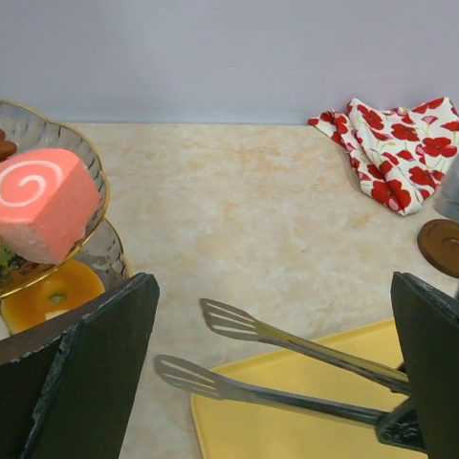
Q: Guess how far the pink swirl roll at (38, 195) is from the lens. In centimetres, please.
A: 21.4
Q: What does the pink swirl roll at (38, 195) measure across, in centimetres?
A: 5.8
